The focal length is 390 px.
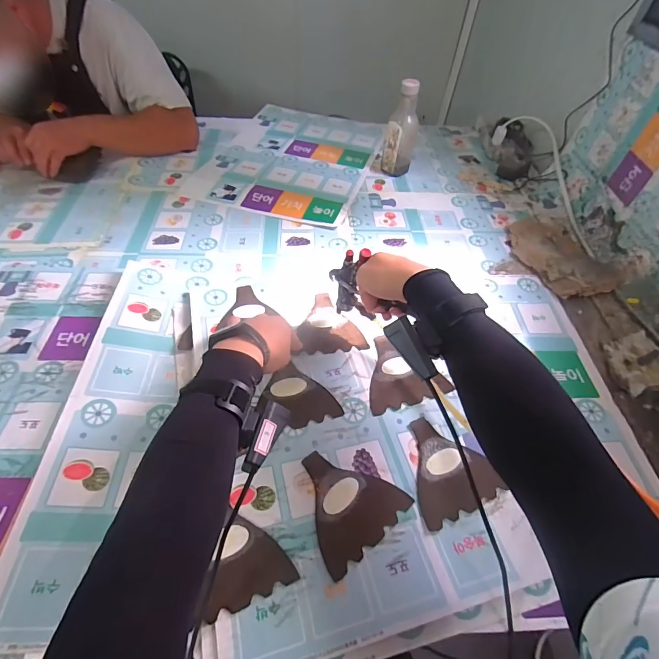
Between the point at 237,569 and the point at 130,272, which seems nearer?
the point at 237,569

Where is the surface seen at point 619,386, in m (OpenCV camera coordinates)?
(0.422, 0.083, 0.565)

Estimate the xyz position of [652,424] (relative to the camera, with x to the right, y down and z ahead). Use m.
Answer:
(0.434, 0.127, 0.523)

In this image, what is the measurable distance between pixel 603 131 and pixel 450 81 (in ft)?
2.71

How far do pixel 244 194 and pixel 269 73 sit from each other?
924mm

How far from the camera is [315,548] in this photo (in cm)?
42.6

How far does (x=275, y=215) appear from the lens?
2.662 ft

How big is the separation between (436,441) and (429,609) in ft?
0.59

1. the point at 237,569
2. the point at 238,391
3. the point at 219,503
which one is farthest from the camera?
the point at 237,569

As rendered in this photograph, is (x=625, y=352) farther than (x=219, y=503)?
Yes

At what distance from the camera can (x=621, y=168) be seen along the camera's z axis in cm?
70.7

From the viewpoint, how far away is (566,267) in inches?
27.84

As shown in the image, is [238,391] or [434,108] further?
[434,108]

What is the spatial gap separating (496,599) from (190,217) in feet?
2.60

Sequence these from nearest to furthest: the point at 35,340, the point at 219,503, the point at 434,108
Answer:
1. the point at 219,503
2. the point at 35,340
3. the point at 434,108

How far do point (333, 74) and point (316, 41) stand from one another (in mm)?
119

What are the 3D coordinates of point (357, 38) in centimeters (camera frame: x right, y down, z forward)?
(9.9, -104.2, 139.1)

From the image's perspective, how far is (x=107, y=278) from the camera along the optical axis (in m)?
0.68

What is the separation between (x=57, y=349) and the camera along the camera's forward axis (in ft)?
1.93

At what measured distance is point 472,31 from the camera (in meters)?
1.27

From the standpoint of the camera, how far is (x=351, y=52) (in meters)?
1.42

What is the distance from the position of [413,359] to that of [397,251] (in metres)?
0.41

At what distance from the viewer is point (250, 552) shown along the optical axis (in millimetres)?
421
